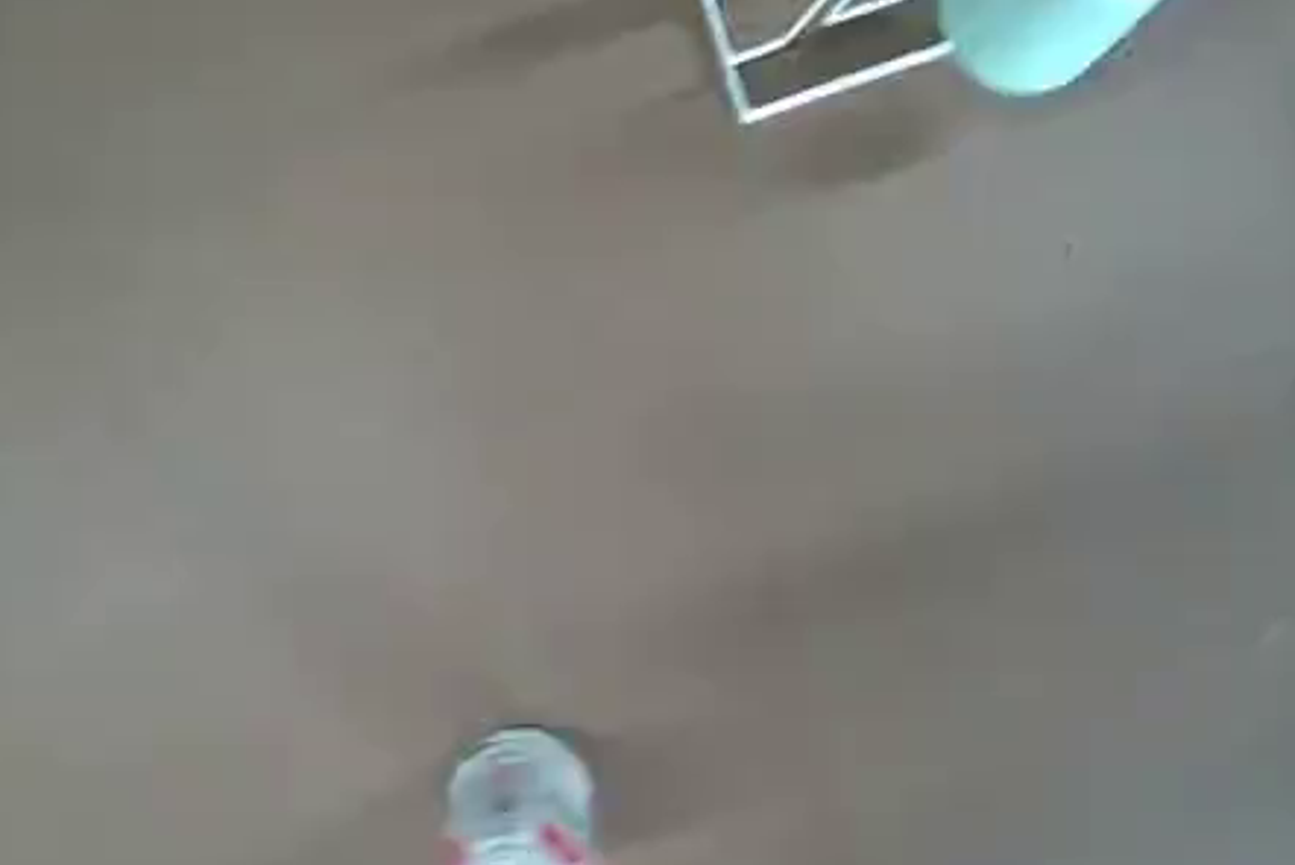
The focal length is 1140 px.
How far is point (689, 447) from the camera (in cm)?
56.8
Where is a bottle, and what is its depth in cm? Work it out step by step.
Position in the image: (520, 863)
Endpoints: (452, 863), (593, 863)
Size in the image = 593 - 452 = 141 px
Physical size ≈ 5.7 cm
Depth = focal length * physical size / size in the image = 1140 * 5.7 / 141 = 46.1 cm
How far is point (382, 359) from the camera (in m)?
0.56
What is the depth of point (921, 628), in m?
0.58
